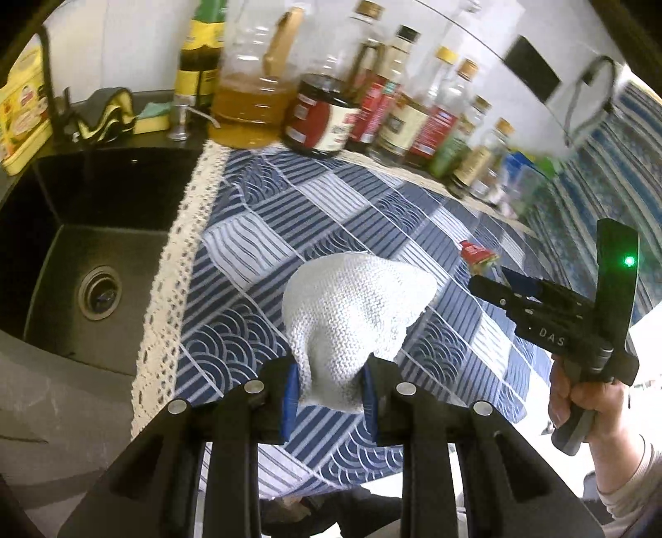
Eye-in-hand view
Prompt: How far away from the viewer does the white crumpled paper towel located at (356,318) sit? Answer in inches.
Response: About 3.8 in.

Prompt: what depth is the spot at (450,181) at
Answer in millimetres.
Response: About 455 mm.

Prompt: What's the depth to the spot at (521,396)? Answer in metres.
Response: About 0.266 m.

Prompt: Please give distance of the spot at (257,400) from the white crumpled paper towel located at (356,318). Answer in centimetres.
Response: About 4.7 cm.

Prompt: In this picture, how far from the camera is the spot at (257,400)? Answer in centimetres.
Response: About 7.3 cm.

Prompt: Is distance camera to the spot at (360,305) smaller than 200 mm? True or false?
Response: True.

